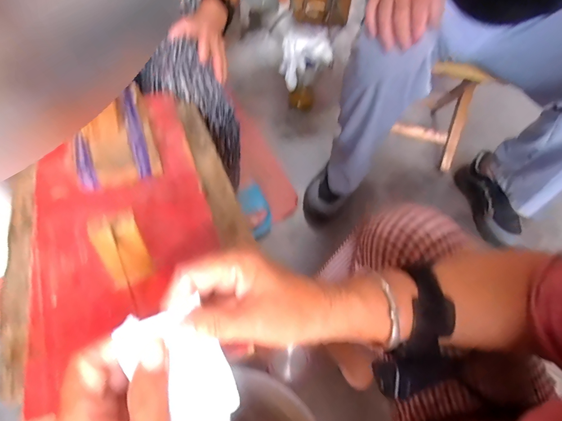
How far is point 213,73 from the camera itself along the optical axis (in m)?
0.627

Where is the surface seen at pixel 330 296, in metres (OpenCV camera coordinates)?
(0.035, 0.060, 0.248)

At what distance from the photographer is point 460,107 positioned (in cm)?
103.7

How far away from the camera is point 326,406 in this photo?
659mm

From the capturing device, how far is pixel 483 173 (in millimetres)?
947

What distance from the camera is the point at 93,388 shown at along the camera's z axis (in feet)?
0.639

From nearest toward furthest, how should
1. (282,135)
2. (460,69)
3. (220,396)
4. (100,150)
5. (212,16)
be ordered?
(220,396) < (100,150) < (212,16) < (460,69) < (282,135)

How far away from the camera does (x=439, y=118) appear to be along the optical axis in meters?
1.244

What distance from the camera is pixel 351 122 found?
0.742 metres

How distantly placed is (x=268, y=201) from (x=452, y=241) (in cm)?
65.1

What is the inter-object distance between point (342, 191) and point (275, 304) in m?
0.699

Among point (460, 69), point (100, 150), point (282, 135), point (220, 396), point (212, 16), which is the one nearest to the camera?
point (220, 396)

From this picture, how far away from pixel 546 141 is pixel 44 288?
0.921m

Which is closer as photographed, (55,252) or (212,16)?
(55,252)

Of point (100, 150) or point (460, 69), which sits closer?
point (100, 150)

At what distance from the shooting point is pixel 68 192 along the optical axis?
0.375m

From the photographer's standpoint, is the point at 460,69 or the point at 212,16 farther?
the point at 460,69

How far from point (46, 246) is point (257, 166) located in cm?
73.1

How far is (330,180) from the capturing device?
0.913m

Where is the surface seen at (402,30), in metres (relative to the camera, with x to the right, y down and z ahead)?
(0.188, -0.279, 0.549)

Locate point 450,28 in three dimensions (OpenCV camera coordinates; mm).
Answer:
(357, -384, 746)

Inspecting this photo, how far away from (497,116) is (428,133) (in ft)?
0.607

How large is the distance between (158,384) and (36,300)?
0.594 feet
